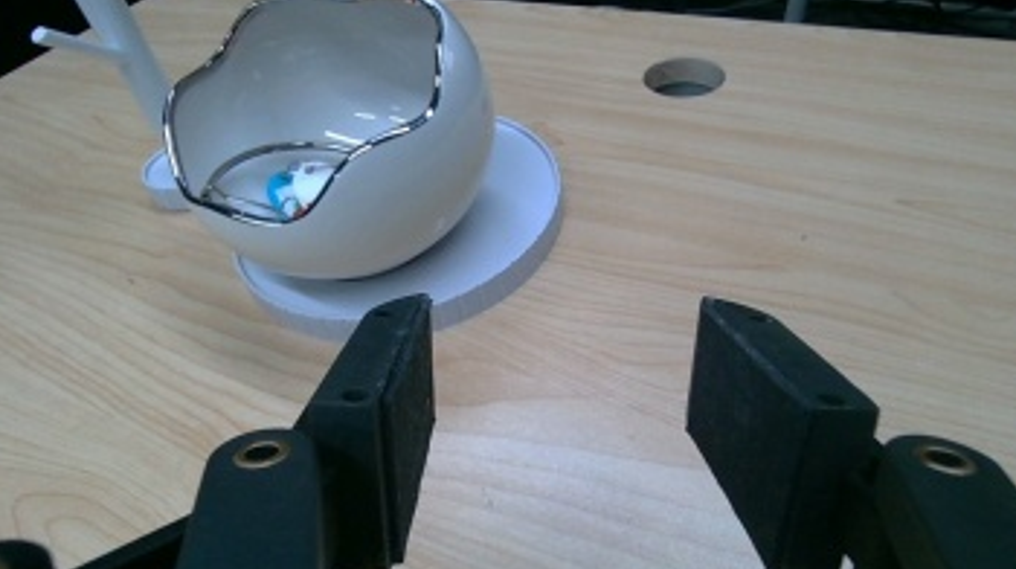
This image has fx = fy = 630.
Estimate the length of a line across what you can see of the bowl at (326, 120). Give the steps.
Real size ≈ 13.4 cm
Edges: (165, 150), (491, 115)
Size in the image = √((491 − 165)² + (150 − 115)²) = 328 px
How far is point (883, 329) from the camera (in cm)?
24.9
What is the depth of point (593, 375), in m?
0.251
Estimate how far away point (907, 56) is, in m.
0.378
